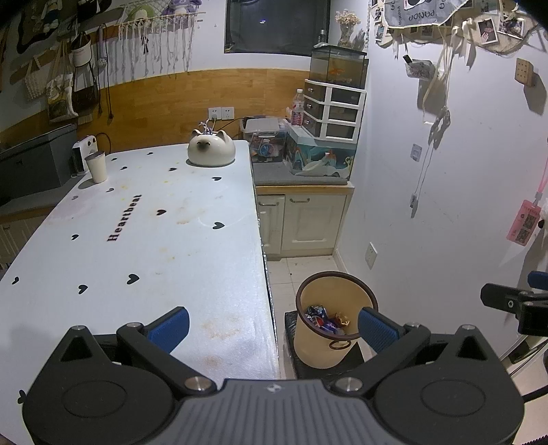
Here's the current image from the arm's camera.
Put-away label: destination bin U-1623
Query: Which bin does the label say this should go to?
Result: It should go to bin U-1623.
Query: Estimate depth: the beige waste bin seen at (317,353). Measure in cm. Roughly is fine.
Result: 72cm
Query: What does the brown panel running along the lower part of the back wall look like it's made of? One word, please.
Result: Wood
Query: I want to know how far the fish tank seen at (337,68) is from the camera. Measure in cm. Roughly is fine.
Result: 94cm
Query: How far does the camera sit from the white table seen at (137,240)? Measure in cm. Roughly is fine.
Result: 52cm
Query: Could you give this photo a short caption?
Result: Cluttered room seen past a gripper
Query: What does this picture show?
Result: A black gripper reaches into a room with a long white surface dotted with dark marks, a round bin on the floor, cabinets at the back and many items hanging on the walls.
Query: is the low cabinet seen at (301,223) behind the white cat-shaped kettle seen at (211,149) depth-wise
True or false?
Result: true
